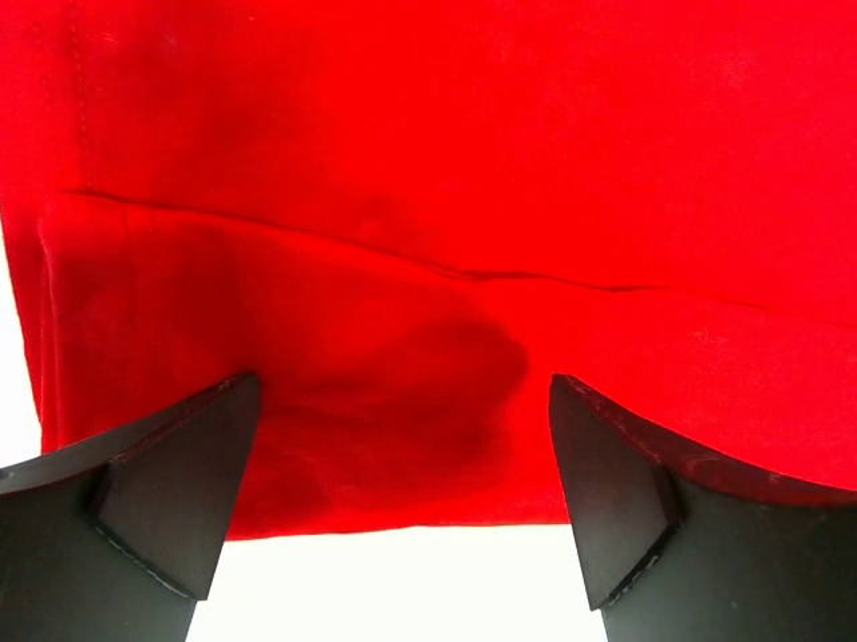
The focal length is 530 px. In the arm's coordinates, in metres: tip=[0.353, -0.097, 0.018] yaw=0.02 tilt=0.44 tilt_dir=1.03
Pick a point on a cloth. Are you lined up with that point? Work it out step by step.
Cloth: at (409, 210)
Spot straight below the gripper: (396, 377)
Offset right in the picture ≈ 0.007 m
Offset up in the picture ≈ 0.046 m
Picture right, in the arm's axes = (cos(yaw), sin(yaw)) = (cos(0.02), sin(0.02)) = (1.000, 0.020)
Picture up, in the arm's axes = (-sin(yaw), cos(yaw)) = (-0.020, 1.000)
Move = offset right * picture right + offset up * picture up = 0.007 * (1.000, 0.020) + 0.046 * (-0.020, 1.000) = (0.006, 0.046) m
New position = tip + move = (0.353, -0.097) + (0.006, 0.046) = (0.359, -0.051) m
Distance to move = sqrt(0.006^2 + 0.046^2) = 0.046 m
Lined up (within 0.02 m)? 0.046 >= 0.02, so no
